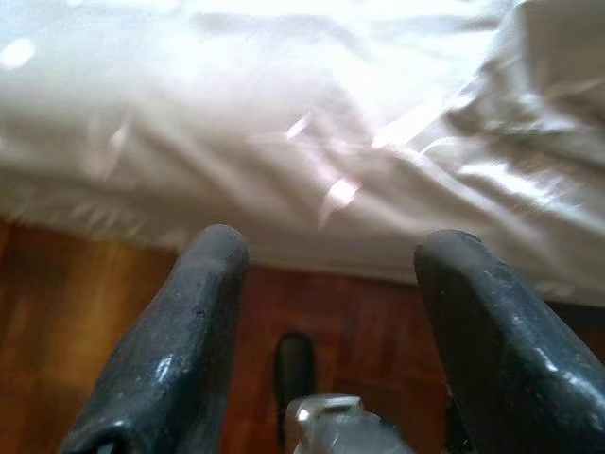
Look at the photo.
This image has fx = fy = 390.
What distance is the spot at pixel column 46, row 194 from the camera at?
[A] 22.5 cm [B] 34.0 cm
[B]

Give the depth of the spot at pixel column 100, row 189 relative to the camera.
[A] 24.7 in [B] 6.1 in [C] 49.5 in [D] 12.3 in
[D]

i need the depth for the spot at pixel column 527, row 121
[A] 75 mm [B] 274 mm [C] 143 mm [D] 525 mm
[B]

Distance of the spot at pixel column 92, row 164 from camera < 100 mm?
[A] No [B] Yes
[A]

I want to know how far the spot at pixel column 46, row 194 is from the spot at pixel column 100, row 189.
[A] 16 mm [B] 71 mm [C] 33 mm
[B]

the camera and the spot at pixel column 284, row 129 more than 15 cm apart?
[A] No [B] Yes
[B]

